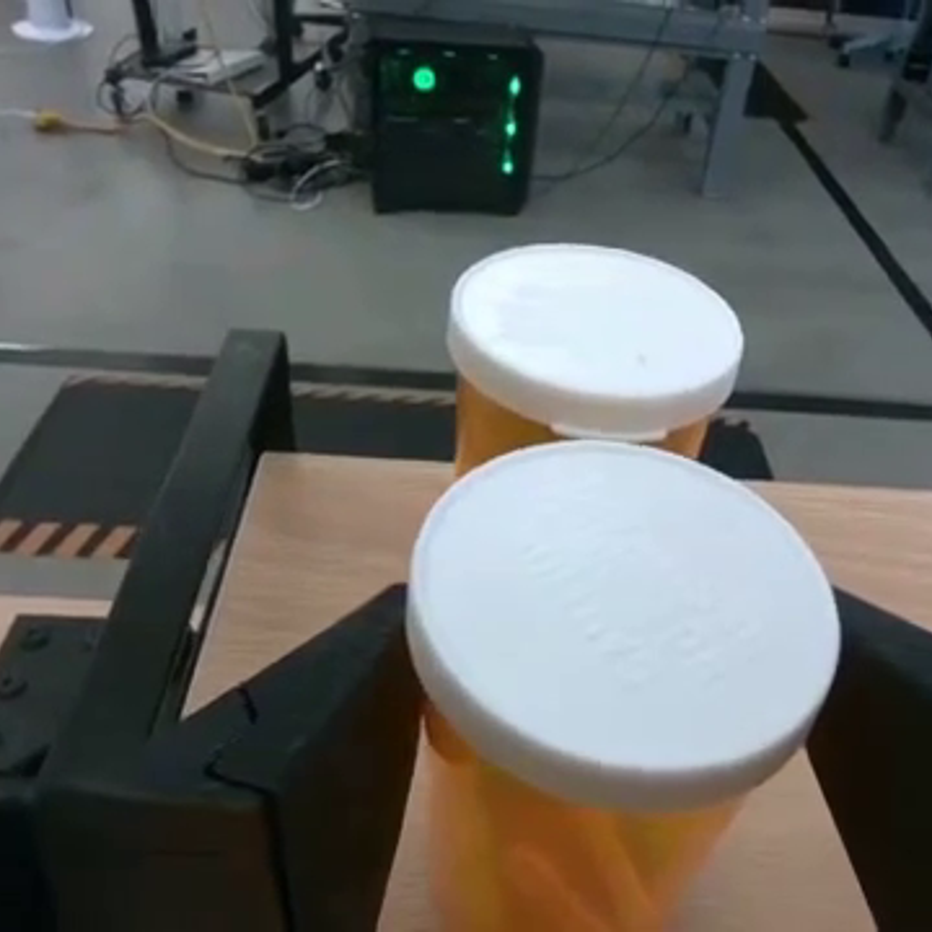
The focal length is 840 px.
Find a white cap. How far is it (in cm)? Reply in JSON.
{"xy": [625, 625], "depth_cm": 8.7}
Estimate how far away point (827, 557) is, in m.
0.192
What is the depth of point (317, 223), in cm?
237.7
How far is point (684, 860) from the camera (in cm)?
9.1
